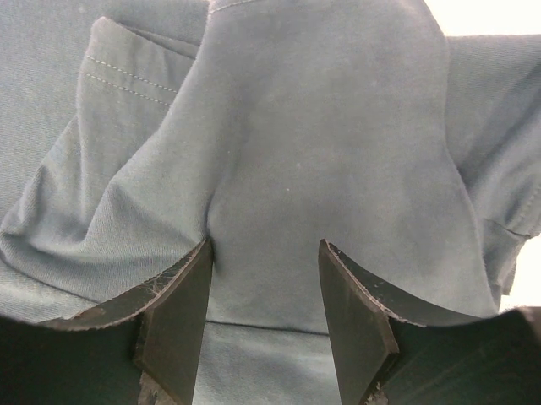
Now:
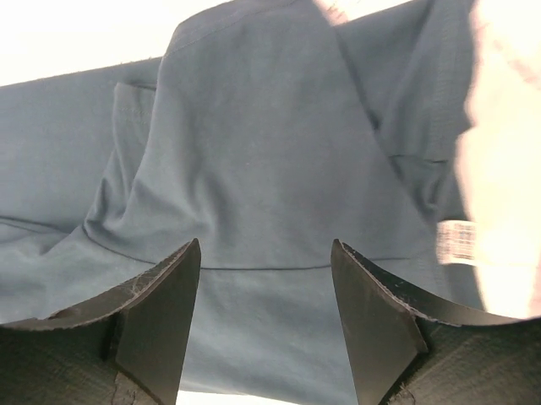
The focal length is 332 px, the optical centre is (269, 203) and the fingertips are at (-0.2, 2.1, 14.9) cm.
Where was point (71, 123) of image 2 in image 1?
out of view
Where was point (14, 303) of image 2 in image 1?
out of view
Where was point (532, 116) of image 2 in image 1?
out of view
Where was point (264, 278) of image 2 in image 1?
[277, 342]
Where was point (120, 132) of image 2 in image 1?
[90, 99]
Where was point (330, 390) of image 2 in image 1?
out of view
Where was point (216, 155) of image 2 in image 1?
[248, 169]
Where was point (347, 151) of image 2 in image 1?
[414, 197]
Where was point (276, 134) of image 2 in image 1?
[335, 158]
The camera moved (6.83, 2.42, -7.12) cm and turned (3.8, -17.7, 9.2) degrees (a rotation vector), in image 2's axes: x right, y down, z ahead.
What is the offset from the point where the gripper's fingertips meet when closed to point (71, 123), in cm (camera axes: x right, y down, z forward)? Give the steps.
Match in image 1: out of view, so can't triangulate
Depth ≈ 23.5 cm
Right of the camera ≈ -14.2 cm
Down from the camera ≈ -5.7 cm
Offset = (right, down, depth) − fingertips = (-14.2, -5.7, 23.5) − (-0.2, 2.1, 14.9) = (-14.0, -7.8, 8.6) cm
Between the fingers? no
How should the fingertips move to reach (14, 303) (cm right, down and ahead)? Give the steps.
Match in image 1: out of view, so can't triangulate
Depth ≈ 26.1 cm
Right of the camera ≈ -20.3 cm
Down from the camera ≈ 8.0 cm
Offset = (right, down, depth) − fingertips = (-20.3, 8.0, 26.1) − (-0.2, 2.1, 14.9) = (-20.1, 5.9, 11.2) cm
Between the fingers? no
